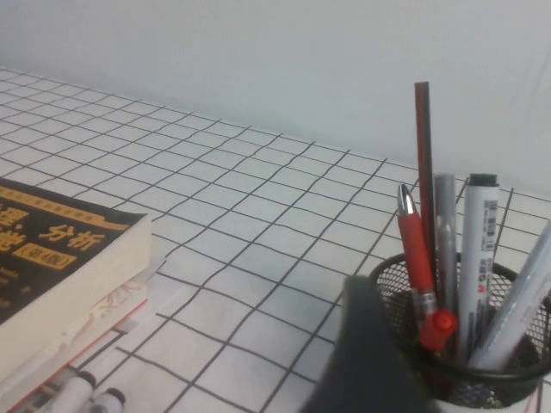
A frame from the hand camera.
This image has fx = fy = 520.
Q: Which is nearer in depth, point column 287, row 76 or point column 34, row 321? Use a full sentence.
A: Of point column 287, row 76 and point column 34, row 321, the shallower in depth is point column 34, row 321.
Q: State how much farther from the camera point column 106, row 306 is than point column 28, row 367. Use a full sentence.
A: Behind point column 28, row 367, at a greater camera distance, sits point column 106, row 306, by 5.1 centimetres.
Q: What is the range offset of point column 456, row 173 behind point column 275, row 329? Use a full sentence.
A: The additional distance from the camera to point column 456, row 173, beyond point column 275, row 329, is 23.9 centimetres.
